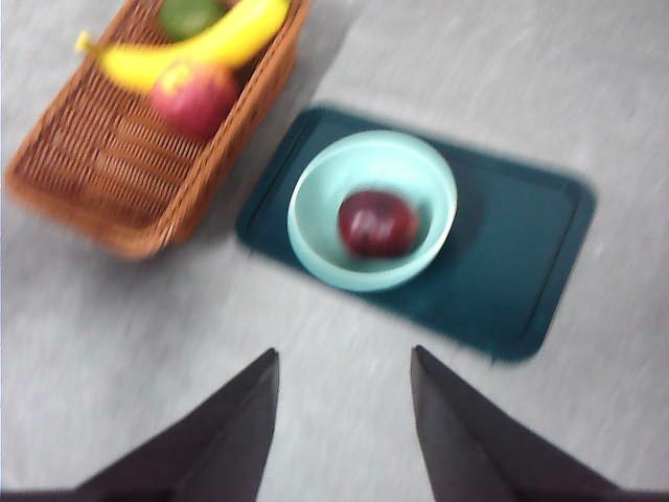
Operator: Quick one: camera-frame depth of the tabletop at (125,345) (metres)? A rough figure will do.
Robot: 0.40 m
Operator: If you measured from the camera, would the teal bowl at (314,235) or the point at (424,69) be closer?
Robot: the teal bowl at (314,235)
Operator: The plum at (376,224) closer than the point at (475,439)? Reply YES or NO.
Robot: NO
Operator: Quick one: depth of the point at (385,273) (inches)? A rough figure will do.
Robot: 13 in
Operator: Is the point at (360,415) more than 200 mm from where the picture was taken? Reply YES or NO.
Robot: YES
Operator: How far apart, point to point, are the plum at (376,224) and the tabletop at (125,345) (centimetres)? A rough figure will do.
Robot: 24 cm
